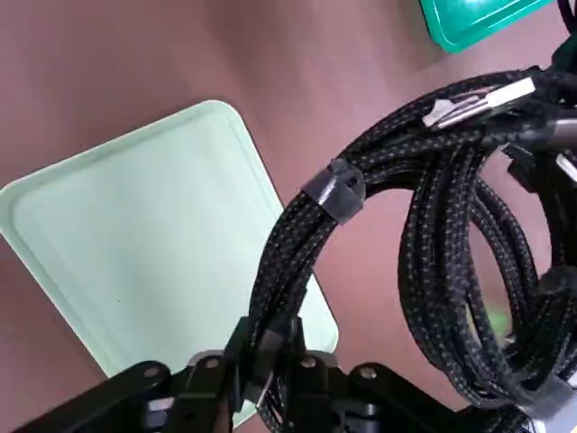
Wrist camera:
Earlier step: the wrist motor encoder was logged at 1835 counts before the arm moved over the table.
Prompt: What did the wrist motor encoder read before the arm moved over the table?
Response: It read 1835 counts.

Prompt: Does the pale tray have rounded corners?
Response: Yes, its corners are rounded.

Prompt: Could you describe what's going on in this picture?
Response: A pale green tray with rounded corners lies on a dull pinkish-brown surface, and part of a brighter green object shows at the top edge. Looped black cables with light flecks fill much of the right side, held together with dark straps. Black mechanical parts run along the bottom of the view.

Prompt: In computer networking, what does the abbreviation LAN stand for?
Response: Local area network

Prompt: Work out how far point (87, 107) is from the camera's viewpoint. Measure in inches. Roughly is fine.
Response: 14 inches

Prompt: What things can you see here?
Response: Pale green tray, brighter green object, bundled black cables, dark straps, black mechanical parts

